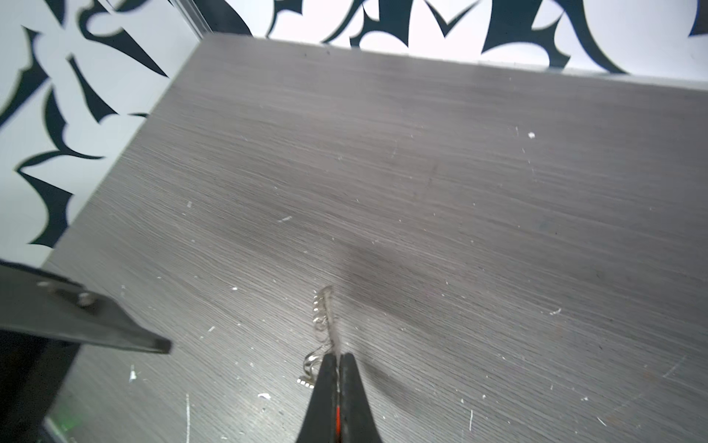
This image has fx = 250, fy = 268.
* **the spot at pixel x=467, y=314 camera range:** 27.7cm
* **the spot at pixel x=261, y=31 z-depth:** 56.8cm
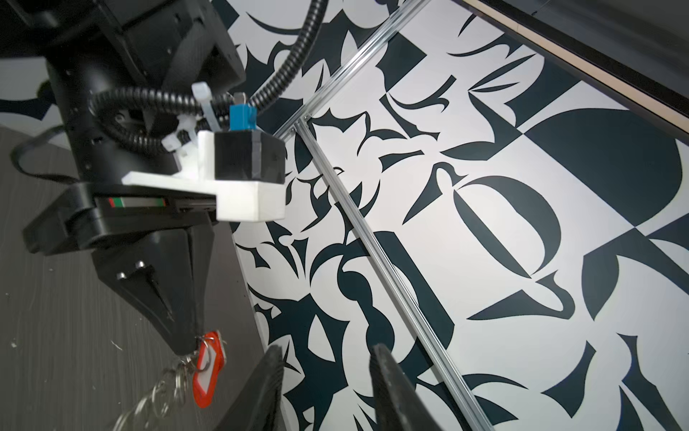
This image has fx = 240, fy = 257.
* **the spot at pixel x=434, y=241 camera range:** 55.7cm
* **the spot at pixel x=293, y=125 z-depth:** 83.7cm
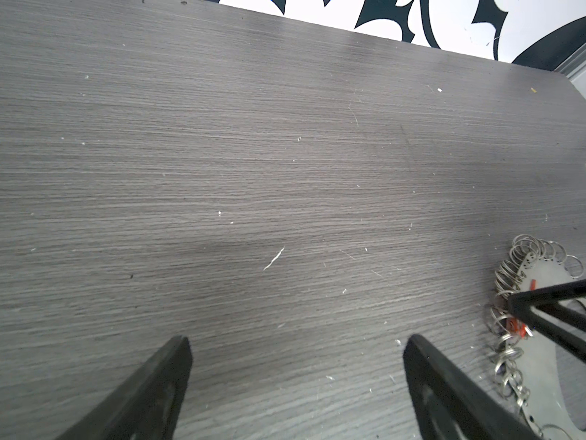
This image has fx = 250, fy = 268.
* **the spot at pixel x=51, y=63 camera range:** 22.2cm
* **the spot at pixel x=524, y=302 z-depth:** 20.3cm
